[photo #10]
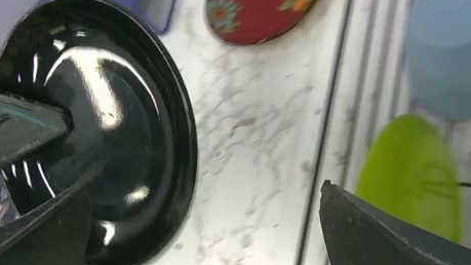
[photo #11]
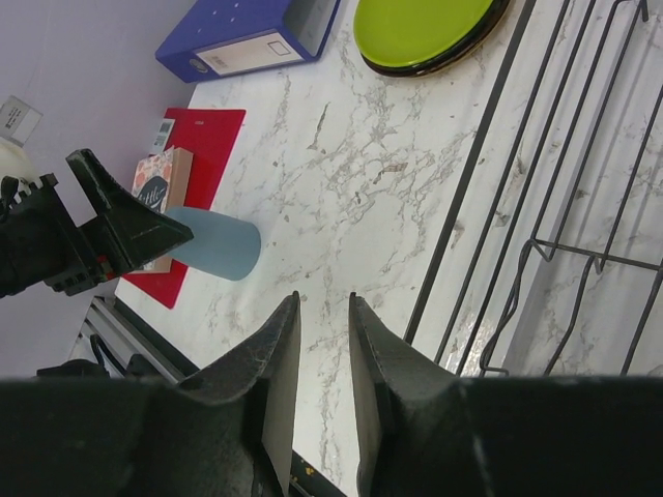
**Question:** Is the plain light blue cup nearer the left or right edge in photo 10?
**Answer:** right

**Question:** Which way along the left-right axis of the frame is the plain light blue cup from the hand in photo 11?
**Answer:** left

